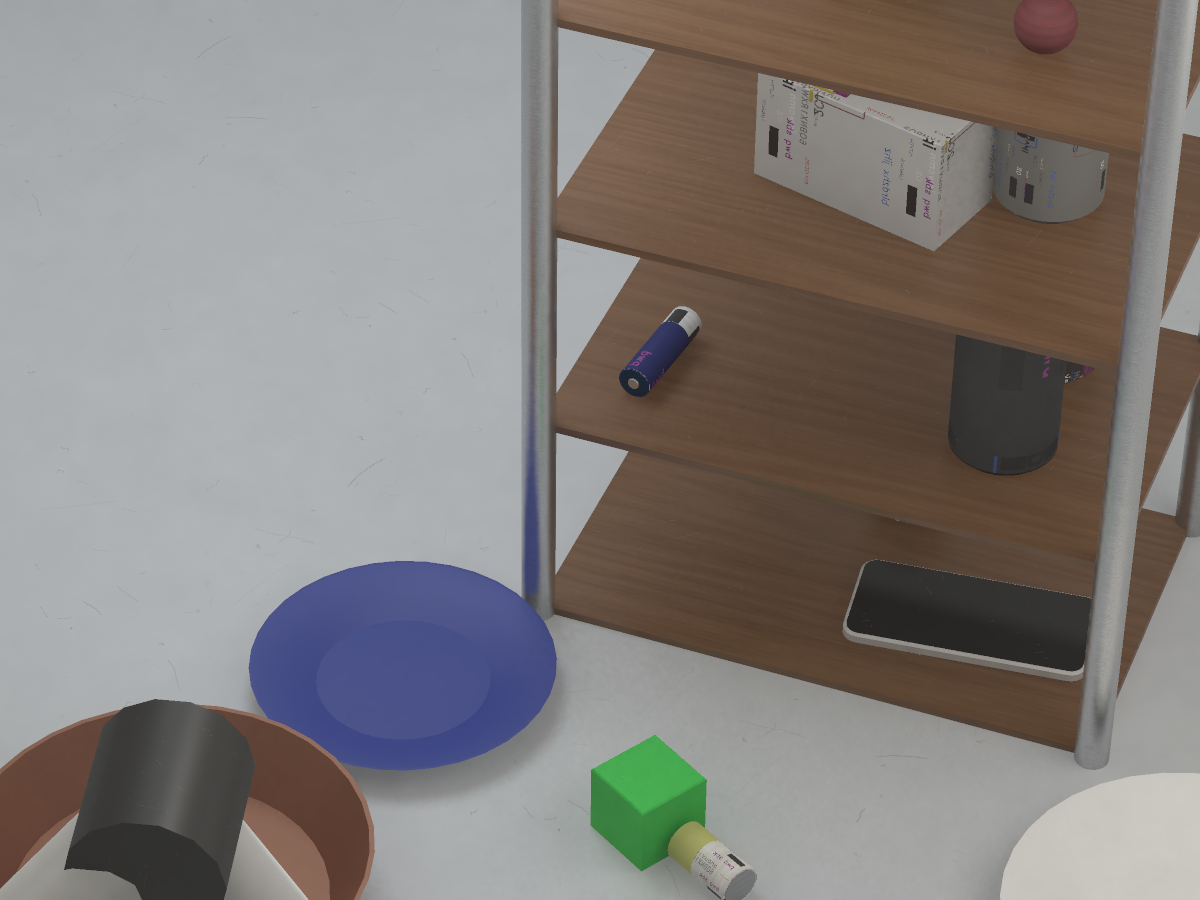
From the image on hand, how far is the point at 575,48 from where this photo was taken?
322.4cm

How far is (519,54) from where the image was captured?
321.7 centimetres

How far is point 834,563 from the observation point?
2.784m

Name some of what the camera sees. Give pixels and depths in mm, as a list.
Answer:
- plate (404, 664): 2710 mm

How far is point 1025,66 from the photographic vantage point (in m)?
2.433

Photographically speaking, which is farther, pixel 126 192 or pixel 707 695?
pixel 126 192

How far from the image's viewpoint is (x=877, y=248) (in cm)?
254.8

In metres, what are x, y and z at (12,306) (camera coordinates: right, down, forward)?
(-0.398, -0.097, 2.984)

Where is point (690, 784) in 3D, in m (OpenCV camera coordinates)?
(0.053, 0.195, 2.569)

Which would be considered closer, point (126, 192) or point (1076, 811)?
point (1076, 811)

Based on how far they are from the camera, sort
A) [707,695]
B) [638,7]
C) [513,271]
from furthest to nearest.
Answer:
[513,271], [707,695], [638,7]

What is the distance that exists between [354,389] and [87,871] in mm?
889

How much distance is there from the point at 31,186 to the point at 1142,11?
3.067ft

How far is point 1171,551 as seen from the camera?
2.796m

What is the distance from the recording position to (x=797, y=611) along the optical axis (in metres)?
2.749

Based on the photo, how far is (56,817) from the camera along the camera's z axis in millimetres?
2602

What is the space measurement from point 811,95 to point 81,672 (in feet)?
1.910

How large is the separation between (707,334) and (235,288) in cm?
42.2
